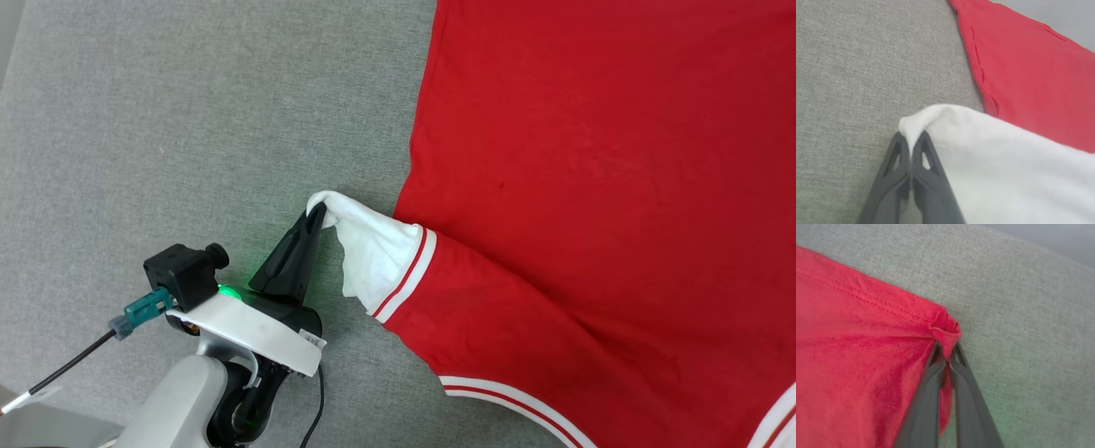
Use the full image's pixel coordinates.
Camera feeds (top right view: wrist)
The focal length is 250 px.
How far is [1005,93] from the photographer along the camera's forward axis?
191 mm

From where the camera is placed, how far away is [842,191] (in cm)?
9.9

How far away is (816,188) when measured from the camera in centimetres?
9.5

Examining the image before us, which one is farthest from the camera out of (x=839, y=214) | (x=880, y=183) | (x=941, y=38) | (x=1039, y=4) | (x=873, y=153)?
(x=1039, y=4)

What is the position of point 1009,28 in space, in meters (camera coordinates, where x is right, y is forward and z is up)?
(0.069, 0.277, 0.091)

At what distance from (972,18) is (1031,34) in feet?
0.291

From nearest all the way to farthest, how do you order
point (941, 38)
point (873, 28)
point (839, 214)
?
point (839, 214) → point (873, 28) → point (941, 38)

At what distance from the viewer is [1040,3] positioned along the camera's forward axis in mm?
544

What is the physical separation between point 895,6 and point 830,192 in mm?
164

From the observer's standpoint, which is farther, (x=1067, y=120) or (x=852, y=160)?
(x=1067, y=120)

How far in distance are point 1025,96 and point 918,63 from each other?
0.090 meters

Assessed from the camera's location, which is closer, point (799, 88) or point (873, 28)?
point (799, 88)

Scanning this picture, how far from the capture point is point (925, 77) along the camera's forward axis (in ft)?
0.540

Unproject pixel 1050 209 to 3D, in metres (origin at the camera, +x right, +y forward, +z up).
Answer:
(0.058, 0.139, -0.054)

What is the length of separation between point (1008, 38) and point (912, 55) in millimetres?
127

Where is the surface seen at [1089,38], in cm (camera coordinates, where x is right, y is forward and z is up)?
(35.0, 63.2, 18.1)

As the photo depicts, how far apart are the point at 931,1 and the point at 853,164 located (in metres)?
0.195

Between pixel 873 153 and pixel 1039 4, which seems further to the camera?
pixel 1039 4

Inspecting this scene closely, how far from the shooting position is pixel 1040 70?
0.247 metres

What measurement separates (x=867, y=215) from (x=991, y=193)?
0.082m

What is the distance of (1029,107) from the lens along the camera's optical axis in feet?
0.645

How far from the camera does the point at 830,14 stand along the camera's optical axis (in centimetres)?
16.0

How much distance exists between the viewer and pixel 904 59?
166mm
